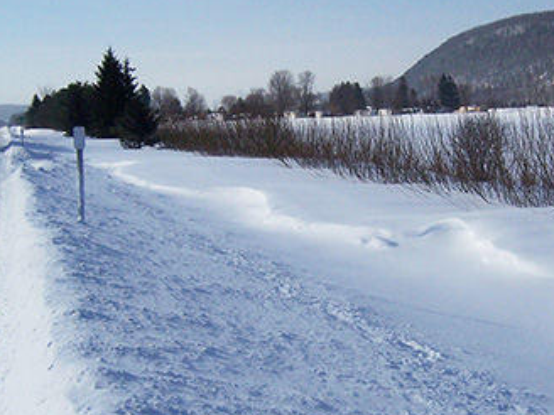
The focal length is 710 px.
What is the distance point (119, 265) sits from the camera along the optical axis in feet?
26.9

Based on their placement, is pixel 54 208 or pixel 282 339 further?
pixel 54 208

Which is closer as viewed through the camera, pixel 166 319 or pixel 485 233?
pixel 166 319

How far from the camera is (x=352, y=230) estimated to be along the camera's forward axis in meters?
11.6

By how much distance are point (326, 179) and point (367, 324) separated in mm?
15015

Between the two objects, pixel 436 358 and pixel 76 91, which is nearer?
pixel 436 358

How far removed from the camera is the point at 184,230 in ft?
40.5

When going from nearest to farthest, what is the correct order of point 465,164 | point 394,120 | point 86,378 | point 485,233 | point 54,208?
point 86,378
point 485,233
point 54,208
point 465,164
point 394,120

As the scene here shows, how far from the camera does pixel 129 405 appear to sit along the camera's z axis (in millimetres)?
3976

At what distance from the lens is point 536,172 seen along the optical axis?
45.6 ft

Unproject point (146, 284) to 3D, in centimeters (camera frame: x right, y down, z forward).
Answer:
(-133, 79, 741)

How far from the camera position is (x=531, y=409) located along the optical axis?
4610 millimetres

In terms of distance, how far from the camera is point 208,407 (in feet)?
13.6

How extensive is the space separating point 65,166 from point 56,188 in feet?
36.6

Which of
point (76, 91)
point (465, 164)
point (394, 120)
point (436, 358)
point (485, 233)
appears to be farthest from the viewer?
point (76, 91)

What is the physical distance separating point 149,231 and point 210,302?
468cm

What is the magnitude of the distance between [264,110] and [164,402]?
28.9m

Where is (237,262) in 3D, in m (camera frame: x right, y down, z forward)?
(-0.51, 0.72, 9.36)

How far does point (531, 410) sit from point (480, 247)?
17.2 ft

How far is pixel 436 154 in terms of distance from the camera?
57.7ft

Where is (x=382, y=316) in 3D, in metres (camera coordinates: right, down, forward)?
(1.04, 1.07, 6.93)

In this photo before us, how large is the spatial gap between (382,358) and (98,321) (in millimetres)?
2235

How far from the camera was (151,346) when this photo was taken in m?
5.23
